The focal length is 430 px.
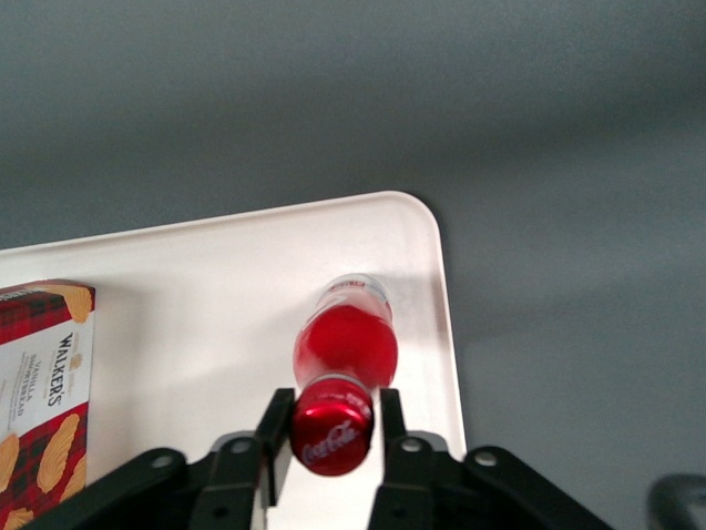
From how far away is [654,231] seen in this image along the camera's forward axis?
0.303 meters

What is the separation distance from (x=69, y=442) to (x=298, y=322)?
190 millimetres

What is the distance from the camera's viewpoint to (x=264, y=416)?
0.428 ft

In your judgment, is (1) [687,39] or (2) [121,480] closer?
(2) [121,480]

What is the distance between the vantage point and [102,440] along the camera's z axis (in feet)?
1.091

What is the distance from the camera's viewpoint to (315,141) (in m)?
0.308

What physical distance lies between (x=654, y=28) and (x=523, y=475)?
33.7cm

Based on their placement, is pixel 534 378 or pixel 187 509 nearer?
pixel 187 509

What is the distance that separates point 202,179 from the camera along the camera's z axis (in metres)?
0.314

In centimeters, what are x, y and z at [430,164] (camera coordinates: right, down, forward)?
(5.6, -7.2, 30.6)

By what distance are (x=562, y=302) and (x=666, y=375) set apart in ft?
0.318

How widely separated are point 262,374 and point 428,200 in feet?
0.587

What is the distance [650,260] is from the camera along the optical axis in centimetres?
30.5

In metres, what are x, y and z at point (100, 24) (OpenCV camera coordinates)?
(-0.183, -0.174, 0.308)

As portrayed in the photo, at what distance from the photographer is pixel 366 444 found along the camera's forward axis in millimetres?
131

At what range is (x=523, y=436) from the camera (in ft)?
1.050

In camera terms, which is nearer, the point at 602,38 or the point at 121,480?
the point at 121,480

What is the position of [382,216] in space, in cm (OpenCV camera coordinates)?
(2.2, -3.5, 30.9)

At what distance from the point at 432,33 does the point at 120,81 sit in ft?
0.749

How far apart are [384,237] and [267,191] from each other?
0.091 m

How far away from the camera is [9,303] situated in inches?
9.98
